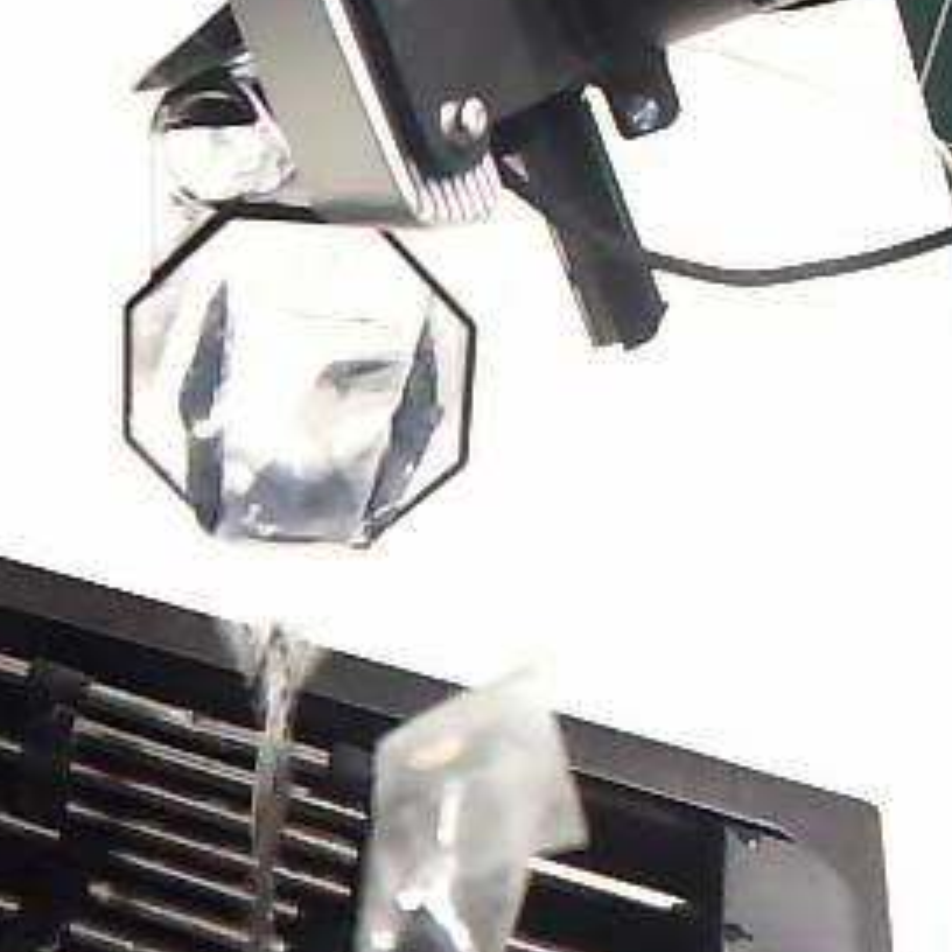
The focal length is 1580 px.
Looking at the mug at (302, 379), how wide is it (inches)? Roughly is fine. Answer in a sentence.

A gripper closing on the mug at (302, 379) needs an opening of about 3 in.

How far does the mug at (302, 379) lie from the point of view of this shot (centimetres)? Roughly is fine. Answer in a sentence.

The mug at (302, 379) is at a depth of 34 cm.

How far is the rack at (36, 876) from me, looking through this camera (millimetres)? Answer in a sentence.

The rack at (36, 876) lies at roughly 499 mm from the camera.

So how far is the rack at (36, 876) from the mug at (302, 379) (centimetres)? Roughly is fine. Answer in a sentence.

Taking depth into account, the rack at (36, 876) and the mug at (302, 379) are 24 cm apart.

